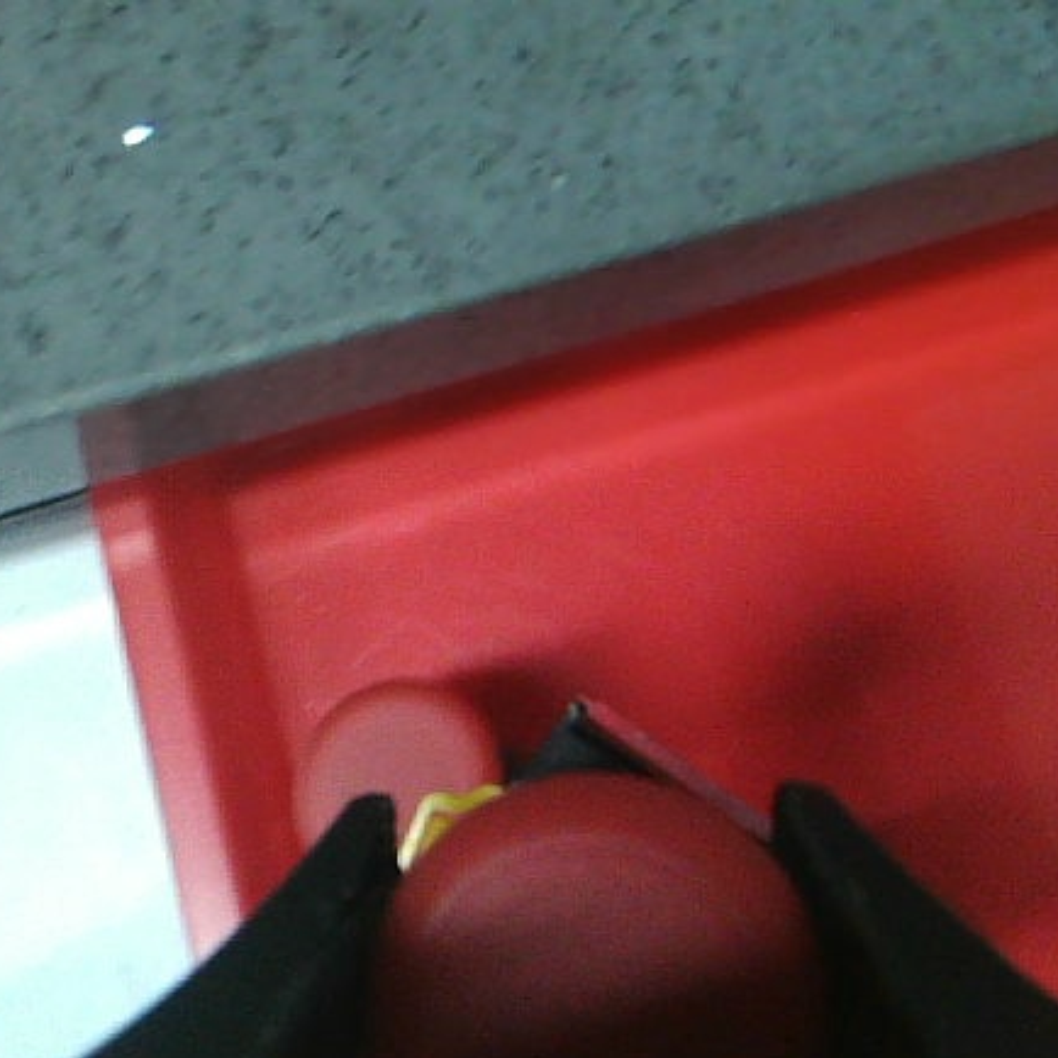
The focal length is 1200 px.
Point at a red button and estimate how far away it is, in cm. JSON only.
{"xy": [596, 964], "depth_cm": 8.7}
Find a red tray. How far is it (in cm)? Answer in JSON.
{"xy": [981, 564], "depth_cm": 30.2}
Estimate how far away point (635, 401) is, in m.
0.31
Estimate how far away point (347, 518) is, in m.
0.30
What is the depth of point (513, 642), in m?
0.29
